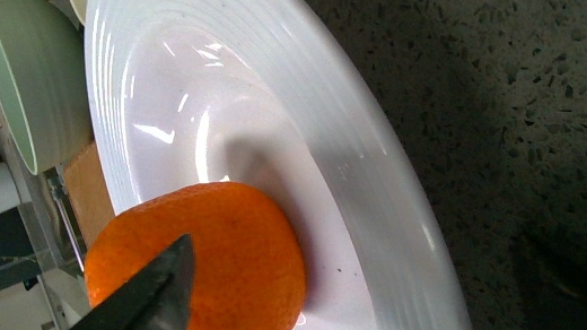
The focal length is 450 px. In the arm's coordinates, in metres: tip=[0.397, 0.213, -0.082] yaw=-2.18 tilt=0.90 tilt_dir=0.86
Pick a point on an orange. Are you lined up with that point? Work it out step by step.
Orange: pixel (250, 288)
Where the gripper would land if lowered straight down: (420, 206)
Gap right in the image ≈ -0.033 m
Gap up in the image ≈ -0.034 m
Image right, in the arm's axes = (cos(yaw), sin(yaw)) = (cos(-2.18), sin(-2.18)) = (-0.572, -0.820)
Image up, in the arm's axes = (-sin(yaw), cos(yaw)) = (0.820, -0.572)
Move = gap right × image right + gap up × image up = -0.033 × (-0.572, -0.820) + (-0.034) × (0.820, -0.572) = (-0.009, 0.047) m
Goal = tip + move = (0.397, 0.213) + (-0.009, 0.047) = (0.388, 0.260) m
Distance to move = √((-0.009)² + 0.047²) = 0.048 m
Lined up (within 0.02 m)? 0.048 ≥ 0.02, so no
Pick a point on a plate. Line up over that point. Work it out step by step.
Plate: pixel (220, 81)
Where the gripper would land if lowered straight down: (420, 206)
Gap right in the image ≈ -0.084 m
Gap up in the image ≈ 0.013 m
Image right, in the arm's axes = (cos(yaw), sin(yaw)) = (cos(-2.18), sin(-2.18)) = (-0.572, -0.820)
Image up, in the arm's axes = (-sin(yaw), cos(yaw)) = (0.820, -0.572)
Move = gap right × image right + gap up × image up = -0.084 × (-0.572, -0.820) + 0.013 × (0.820, -0.572) = (0.059, 0.061) m
Goal = tip + move = (0.397, 0.213) + (0.059, 0.061) = (0.456, 0.274) m
Distance to move = √(0.059² + 0.061²) = 0.085 m
Already lined up (within 0.02 m)? 0.085 ≥ 0.02, so no
